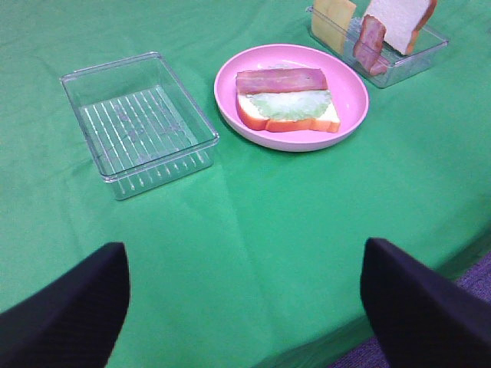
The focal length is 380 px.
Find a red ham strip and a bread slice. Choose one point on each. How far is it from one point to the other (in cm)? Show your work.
Red ham strip: at (295, 80), depth ≈ 53.2 cm
Bread slice: at (324, 120), depth ≈ 49.4 cm
Difference in the image plane ≈ 7.0 cm
Depth difference = 53.2 − 49.4 = 3.8 cm
Straight-line distance = √(difference in the image plane² + depth difference²) = √(7.0² + 3.8²) = 8.0 cm
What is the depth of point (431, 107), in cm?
55.8
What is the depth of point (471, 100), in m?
0.573
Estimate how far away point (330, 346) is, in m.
0.377
